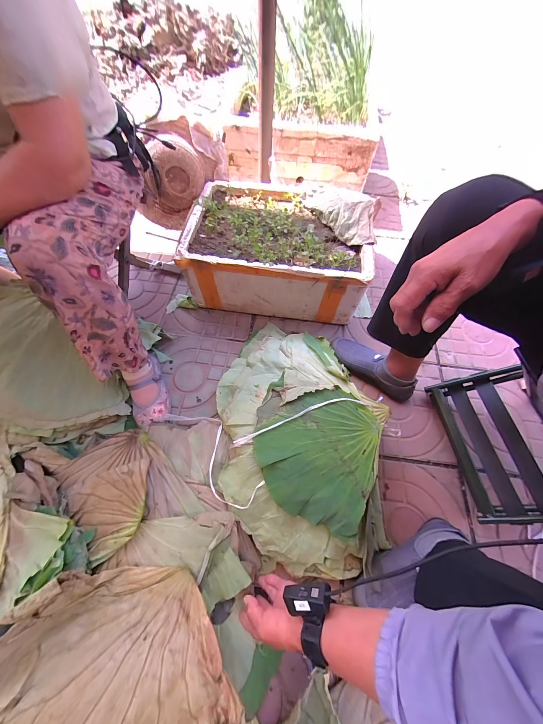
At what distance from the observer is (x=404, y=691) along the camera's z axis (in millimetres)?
253

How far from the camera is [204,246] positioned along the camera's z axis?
74.2cm

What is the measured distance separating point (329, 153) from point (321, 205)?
278 mm

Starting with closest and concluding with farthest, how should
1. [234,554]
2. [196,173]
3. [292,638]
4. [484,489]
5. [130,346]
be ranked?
1. [292,638]
2. [234,554]
3. [130,346]
4. [484,489]
5. [196,173]

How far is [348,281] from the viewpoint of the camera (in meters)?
0.680

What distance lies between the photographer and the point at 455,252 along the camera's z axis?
28.5 cm

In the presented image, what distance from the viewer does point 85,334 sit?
19.19 inches

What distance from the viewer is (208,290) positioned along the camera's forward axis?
0.796 meters

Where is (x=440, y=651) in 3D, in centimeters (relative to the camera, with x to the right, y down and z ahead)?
(16.9, 28.8, 24.9)

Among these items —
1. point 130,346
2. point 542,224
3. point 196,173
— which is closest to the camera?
point 542,224

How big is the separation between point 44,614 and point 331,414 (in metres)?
0.591

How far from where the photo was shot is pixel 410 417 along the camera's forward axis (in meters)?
0.725

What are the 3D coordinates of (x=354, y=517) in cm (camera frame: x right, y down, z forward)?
(15.8, 29.7, 47.7)

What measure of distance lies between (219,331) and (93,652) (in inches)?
28.83

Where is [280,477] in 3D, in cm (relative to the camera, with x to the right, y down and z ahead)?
(1.9, 23.6, 51.1)

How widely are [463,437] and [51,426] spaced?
1104 mm

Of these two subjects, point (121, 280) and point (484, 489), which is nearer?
point (484, 489)

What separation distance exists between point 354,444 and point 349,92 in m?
1.096

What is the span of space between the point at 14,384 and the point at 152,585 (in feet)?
1.763

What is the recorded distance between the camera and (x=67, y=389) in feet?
1.997

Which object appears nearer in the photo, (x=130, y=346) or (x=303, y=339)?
(x=130, y=346)

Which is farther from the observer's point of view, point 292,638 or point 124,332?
point 124,332

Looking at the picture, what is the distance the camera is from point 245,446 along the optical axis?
556 mm
